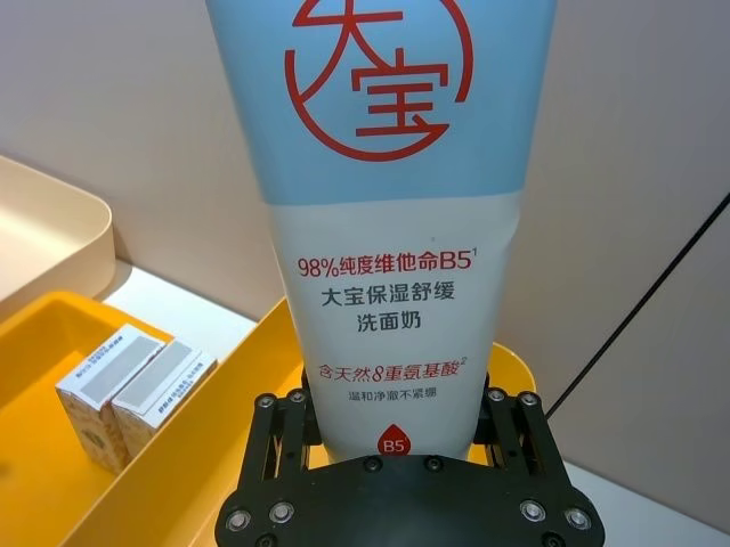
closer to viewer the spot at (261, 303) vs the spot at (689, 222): The spot at (689, 222)
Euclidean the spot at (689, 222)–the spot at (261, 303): 14.3 inches
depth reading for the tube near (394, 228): 3.9 inches
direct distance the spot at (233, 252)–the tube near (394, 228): 14.2 inches
